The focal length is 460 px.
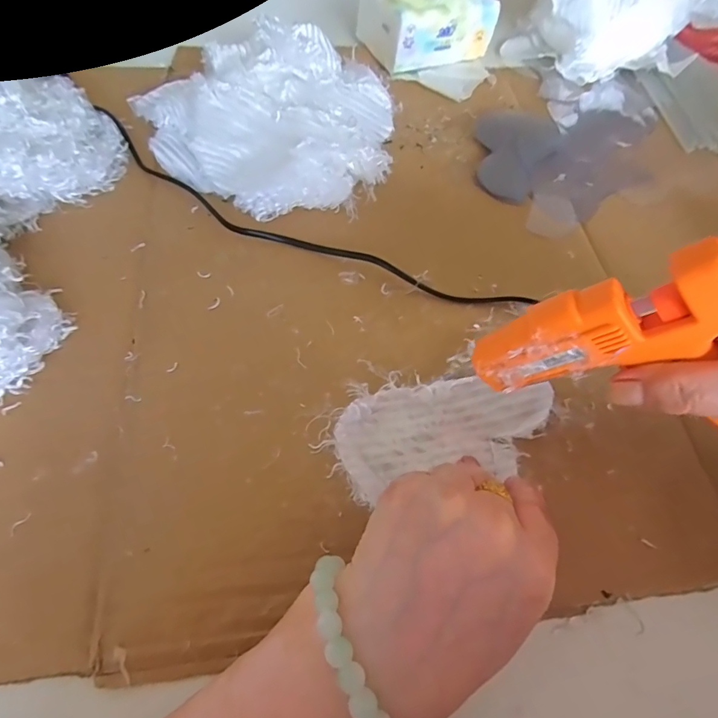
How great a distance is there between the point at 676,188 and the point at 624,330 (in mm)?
309

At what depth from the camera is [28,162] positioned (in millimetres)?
324

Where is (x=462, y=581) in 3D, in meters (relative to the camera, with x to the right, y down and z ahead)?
(0.038, 0.083, 0.170)

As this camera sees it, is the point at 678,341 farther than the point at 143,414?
No

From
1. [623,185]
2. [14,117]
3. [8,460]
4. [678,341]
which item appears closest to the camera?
[678,341]

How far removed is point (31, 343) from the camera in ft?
0.908

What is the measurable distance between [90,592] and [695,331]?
0.981 feet

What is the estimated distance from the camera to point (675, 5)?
50.8 cm

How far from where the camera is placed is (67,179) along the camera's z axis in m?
0.344

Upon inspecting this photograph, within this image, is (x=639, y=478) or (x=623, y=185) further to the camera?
(x=623, y=185)

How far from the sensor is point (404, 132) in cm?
43.4

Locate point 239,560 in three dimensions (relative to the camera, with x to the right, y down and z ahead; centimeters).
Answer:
(-6.1, 10.3, 23.2)

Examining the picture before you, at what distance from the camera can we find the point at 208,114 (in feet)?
1.212

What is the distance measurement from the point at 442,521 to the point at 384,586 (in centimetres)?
3.3

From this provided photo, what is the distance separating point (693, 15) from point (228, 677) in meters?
0.742

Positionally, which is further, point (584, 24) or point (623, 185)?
point (584, 24)

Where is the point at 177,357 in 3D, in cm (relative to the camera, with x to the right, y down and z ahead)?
(-11.7, -0.1, 29.3)

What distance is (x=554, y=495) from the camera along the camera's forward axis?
262 millimetres

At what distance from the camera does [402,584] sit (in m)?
0.170

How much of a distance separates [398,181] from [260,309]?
0.173 meters

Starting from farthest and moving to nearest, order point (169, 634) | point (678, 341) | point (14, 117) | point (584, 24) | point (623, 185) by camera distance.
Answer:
1. point (584, 24)
2. point (623, 185)
3. point (14, 117)
4. point (169, 634)
5. point (678, 341)

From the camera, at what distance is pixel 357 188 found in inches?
14.70

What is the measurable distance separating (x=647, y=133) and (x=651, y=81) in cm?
9.1
